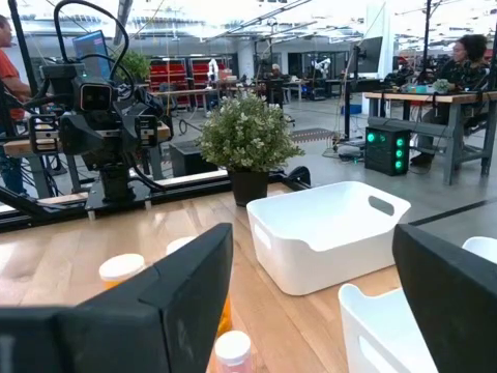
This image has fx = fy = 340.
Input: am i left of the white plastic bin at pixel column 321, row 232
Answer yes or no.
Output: yes
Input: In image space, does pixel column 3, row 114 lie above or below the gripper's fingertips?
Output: Pixel column 3, row 114 appears above the gripper's fingertips in the camera image.
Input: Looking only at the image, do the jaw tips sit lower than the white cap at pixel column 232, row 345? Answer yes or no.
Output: No.
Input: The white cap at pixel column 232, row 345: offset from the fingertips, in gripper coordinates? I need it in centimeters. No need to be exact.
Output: The hand-frame displacement from the fingertips to the white cap at pixel column 232, row 345 is 5 cm left, 14 cm down and 9 cm forward.
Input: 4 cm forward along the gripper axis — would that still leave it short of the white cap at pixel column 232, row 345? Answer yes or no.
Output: yes
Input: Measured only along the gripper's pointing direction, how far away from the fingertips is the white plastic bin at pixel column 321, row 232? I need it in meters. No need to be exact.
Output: Approx. 0.38 m.
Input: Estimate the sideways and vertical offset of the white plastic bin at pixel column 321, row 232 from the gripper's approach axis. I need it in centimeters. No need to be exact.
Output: It's 5 cm right and 20 cm down in the gripper's frame.
